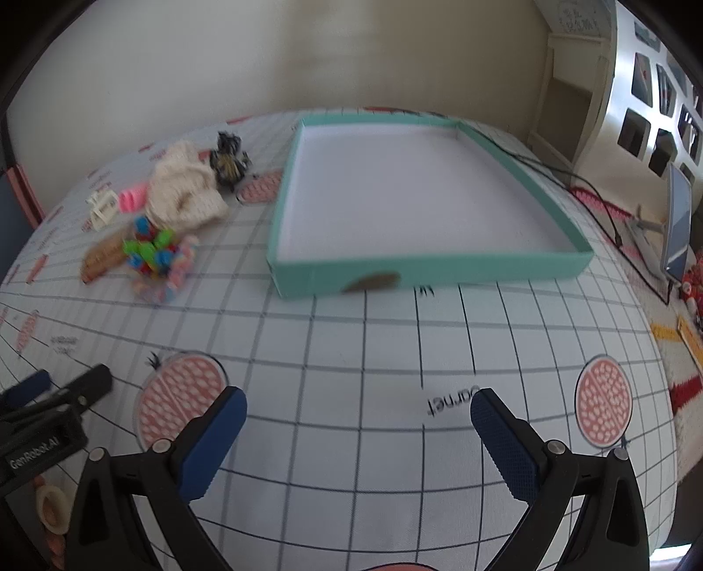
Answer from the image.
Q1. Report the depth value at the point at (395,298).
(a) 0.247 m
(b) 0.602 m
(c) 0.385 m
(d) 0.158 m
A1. (d)

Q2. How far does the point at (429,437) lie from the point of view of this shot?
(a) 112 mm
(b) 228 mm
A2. (a)

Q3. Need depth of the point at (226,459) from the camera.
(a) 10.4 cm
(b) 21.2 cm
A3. (a)

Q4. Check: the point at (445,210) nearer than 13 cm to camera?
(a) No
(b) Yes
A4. (a)

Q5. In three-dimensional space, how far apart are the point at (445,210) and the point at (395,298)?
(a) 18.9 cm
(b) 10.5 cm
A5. (b)

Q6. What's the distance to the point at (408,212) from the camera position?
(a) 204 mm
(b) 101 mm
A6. (a)

